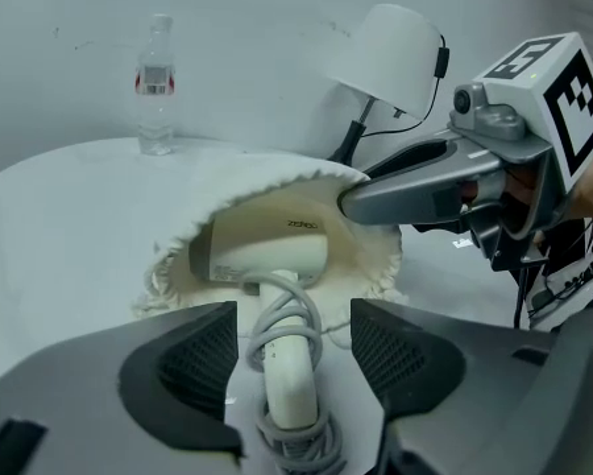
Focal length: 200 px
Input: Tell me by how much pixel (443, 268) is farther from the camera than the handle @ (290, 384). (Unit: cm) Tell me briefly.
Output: 21.3 centimeters behind.
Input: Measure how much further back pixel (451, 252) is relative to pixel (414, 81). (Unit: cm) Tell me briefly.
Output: About 14.0 centimeters further away.
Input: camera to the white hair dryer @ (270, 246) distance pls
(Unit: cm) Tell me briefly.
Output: About 16.1 centimeters from the camera.
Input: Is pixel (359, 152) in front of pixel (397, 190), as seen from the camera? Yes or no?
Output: No
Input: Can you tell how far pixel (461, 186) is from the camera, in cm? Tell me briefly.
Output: Approximately 9.1 centimeters.
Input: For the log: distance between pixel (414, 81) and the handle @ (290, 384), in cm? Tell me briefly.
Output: Somewhere around 41.4 centimeters.
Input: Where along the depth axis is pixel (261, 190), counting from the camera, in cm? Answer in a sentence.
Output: I'd estimate 11.6 centimeters.
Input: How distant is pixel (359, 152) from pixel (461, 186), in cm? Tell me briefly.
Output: Best guess: 50.1 centimeters.
